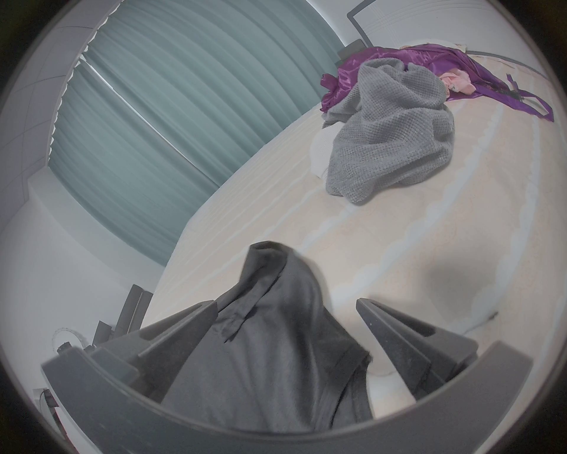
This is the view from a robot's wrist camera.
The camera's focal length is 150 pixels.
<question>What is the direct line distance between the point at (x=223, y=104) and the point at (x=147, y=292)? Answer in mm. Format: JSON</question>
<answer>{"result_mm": 2363}</answer>
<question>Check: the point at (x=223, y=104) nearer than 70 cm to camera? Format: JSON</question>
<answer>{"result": false}</answer>
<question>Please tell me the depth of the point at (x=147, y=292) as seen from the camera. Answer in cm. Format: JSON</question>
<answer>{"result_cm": 153.6}</answer>
